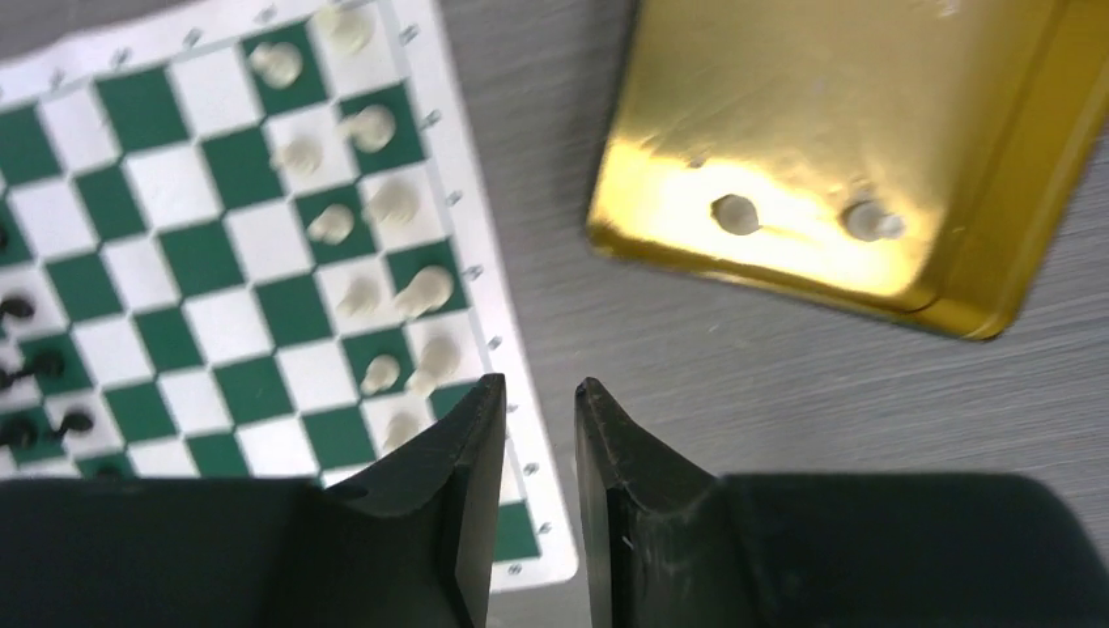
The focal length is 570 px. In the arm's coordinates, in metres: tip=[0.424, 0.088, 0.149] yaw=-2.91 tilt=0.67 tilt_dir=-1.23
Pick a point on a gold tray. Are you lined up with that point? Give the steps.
Gold tray: at (833, 111)
Spot straight below the gripper: (564, 300)
Error right in the picture ≈ 0.119 m
Error up in the picture ≈ 0.086 m
Picture right, in the arm's axes = (cos(yaw), sin(yaw)) = (cos(-2.91), sin(-2.91)) = (-0.973, -0.230)
Picture up, in the arm's axes = (-sin(yaw), cos(yaw)) = (0.230, -0.973)
Move = error right × picture right + error up × picture up = 0.119 × (-0.973, -0.230) + 0.086 × (0.230, -0.973) = (-0.096, -0.111) m
Goal = tip + move = (0.424, 0.088) + (-0.096, -0.111) = (0.328, -0.023) m
Distance to move = √((-0.096)² + (-0.111)²) = 0.147 m
Lined up (within 0.02 m)? 0.147 ≥ 0.02, so no
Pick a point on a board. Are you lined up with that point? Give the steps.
Board: at (178, 280)
Spot straight below the gripper: (564, 300)
Error right in the picture ≈ -0.201 m
Error up in the picture ≈ 0.009 m
Picture right, in the arm's axes = (cos(yaw), sin(yaw)) = (cos(-2.91), sin(-2.91)) = (-0.973, -0.230)
Picture up, in the arm's axes = (-sin(yaw), cos(yaw)) = (0.230, -0.973)
Move = error right × picture right + error up × picture up = -0.201 × (-0.973, -0.230) + 0.009 × (0.230, -0.973) = (0.198, 0.037) m
Goal = tip + move = (0.424, 0.088) + (0.198, 0.037) = (0.622, 0.125) m
Distance to move = √(0.198² + 0.037²) = 0.201 m
Lined up (within 0.02 m)? 0.201 ≥ 0.02, so no
